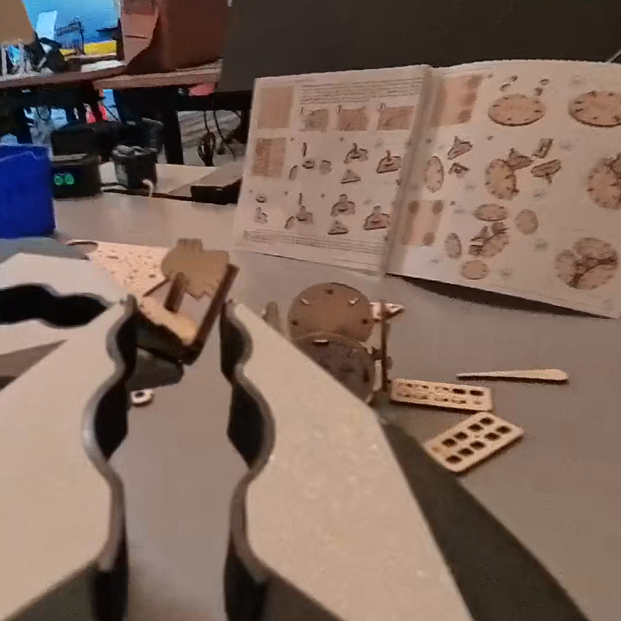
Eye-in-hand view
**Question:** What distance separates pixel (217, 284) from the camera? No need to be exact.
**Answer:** Approx. 14 cm

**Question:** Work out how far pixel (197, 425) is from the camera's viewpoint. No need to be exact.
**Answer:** Approx. 33 cm

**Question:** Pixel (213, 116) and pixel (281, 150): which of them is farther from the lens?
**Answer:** Pixel (213, 116)

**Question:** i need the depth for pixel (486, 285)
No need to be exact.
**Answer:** Approx. 48 cm

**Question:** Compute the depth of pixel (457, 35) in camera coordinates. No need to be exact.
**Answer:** Approx. 53 cm

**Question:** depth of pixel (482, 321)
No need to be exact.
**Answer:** Approx. 46 cm

